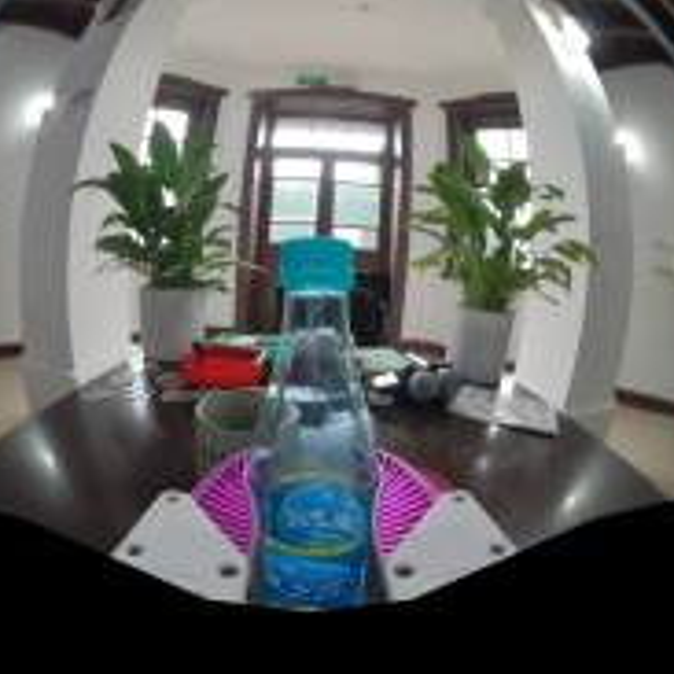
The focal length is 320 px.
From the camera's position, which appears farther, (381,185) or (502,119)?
(381,185)

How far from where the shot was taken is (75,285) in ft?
3.146

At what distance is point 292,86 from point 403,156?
151.9cm

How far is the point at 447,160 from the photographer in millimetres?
3047

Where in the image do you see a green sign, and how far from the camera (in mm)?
(311, 79), 2774 mm

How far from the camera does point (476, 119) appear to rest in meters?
2.843

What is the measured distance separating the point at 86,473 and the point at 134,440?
3.63 inches

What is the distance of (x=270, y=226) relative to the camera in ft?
11.936

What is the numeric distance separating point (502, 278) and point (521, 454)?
399 millimetres

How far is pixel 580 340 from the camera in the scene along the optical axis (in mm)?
1005

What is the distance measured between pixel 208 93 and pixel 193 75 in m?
0.351

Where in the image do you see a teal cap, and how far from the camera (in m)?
[318,267], 0.098 m

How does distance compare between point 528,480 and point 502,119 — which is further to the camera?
point 502,119

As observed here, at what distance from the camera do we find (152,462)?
0.303m

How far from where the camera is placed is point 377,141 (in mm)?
3375

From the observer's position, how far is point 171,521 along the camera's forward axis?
2.92 inches

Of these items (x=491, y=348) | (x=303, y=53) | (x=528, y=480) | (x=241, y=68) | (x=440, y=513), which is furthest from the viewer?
(x=241, y=68)

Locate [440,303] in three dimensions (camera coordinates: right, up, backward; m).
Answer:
(1.172, 0.363, -3.507)

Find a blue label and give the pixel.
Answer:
[314, 532]

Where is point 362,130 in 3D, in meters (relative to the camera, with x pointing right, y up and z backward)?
(0.362, 2.492, -3.329)
